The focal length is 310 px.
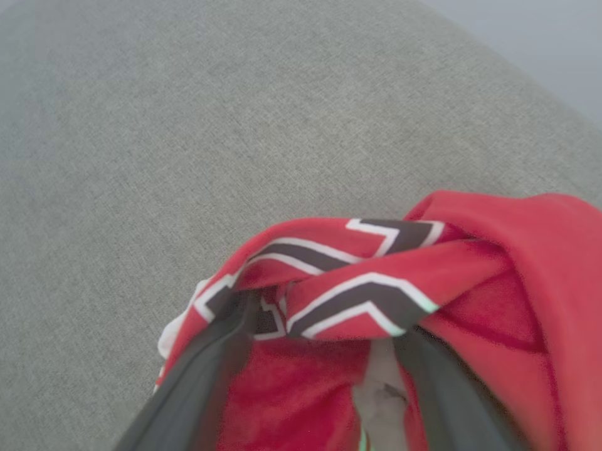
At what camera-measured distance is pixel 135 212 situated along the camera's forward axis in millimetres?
197

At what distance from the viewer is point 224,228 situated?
186 millimetres

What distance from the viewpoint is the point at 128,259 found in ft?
0.617

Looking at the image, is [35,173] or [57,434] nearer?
[57,434]

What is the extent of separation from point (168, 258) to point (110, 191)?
64 millimetres

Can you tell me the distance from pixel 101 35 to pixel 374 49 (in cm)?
22.4

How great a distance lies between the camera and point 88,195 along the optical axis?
0.678ft

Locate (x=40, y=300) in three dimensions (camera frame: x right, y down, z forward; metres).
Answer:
(-0.156, 0.045, 0.191)

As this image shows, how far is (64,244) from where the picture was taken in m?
0.198

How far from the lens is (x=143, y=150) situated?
212 mm

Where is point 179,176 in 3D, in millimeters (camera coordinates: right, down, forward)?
(-77, -31, 202)

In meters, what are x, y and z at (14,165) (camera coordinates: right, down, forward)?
(-0.204, -0.043, 0.226)

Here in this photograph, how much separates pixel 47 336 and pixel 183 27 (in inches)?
9.47

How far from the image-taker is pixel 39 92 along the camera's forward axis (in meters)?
0.246

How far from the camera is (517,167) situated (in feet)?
0.621

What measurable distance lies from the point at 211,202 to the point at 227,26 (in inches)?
6.07

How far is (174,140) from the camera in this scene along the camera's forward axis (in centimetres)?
21.2

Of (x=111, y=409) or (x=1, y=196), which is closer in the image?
(x=111, y=409)

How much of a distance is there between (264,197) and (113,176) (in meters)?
0.103

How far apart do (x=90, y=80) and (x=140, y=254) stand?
0.506 feet

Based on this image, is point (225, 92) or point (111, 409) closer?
point (111, 409)
